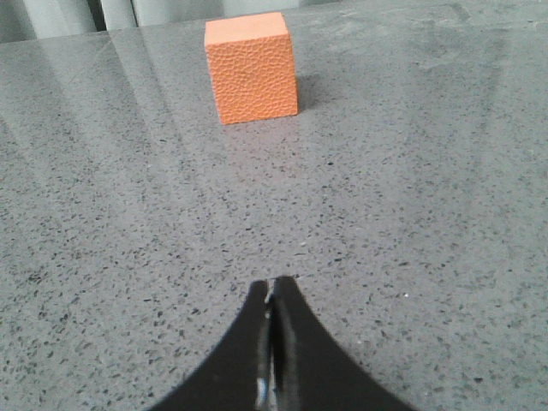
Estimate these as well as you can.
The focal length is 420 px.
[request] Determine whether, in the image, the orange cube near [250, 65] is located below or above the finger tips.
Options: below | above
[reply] above
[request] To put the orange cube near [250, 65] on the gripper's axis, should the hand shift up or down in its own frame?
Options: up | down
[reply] up
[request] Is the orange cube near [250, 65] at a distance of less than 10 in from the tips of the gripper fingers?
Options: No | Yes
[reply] Yes
